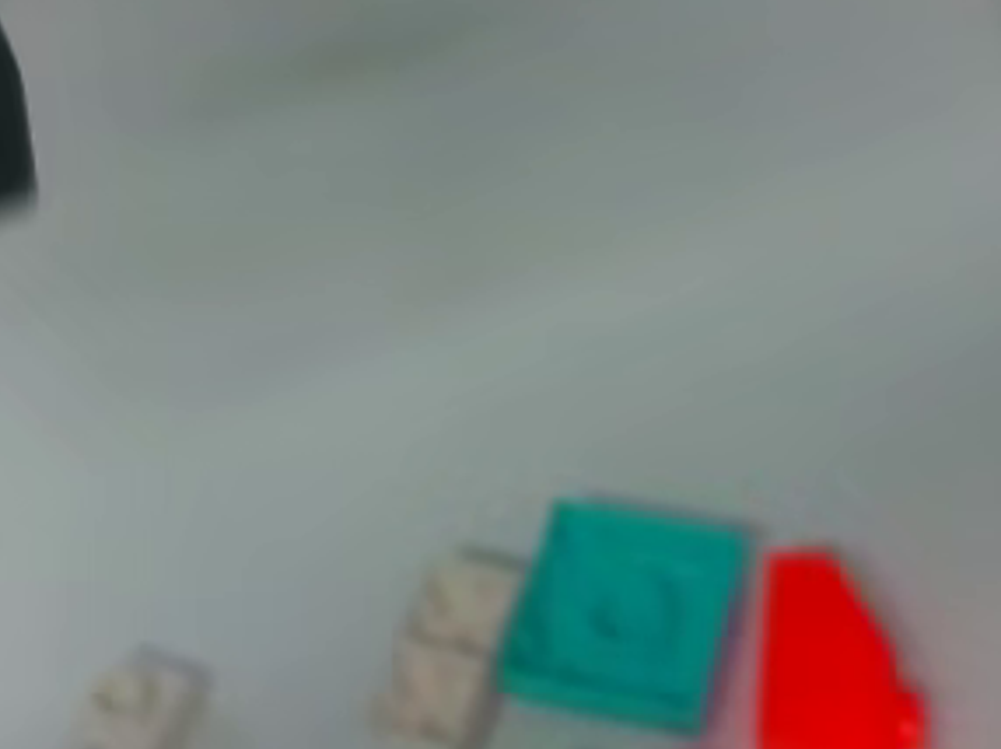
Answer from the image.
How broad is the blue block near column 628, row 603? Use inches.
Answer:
1.2 in
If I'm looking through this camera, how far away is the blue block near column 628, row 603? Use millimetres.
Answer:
326 mm
